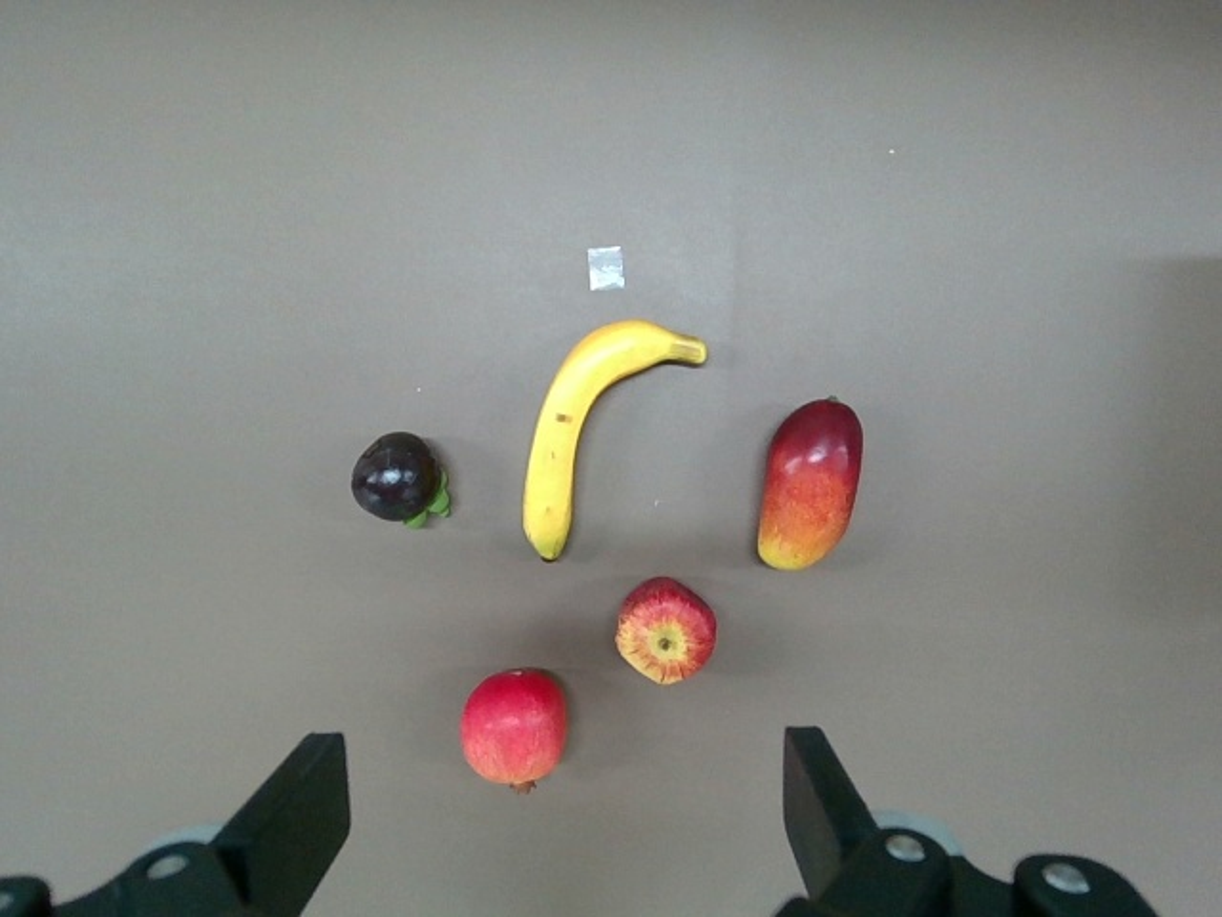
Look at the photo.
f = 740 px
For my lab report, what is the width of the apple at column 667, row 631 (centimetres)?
6.9 cm

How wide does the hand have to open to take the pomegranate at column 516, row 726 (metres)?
0.075 m

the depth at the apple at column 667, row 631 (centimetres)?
49.4 cm

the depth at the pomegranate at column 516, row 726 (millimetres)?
505 mm

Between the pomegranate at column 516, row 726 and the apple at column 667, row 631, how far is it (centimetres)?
12.3 cm

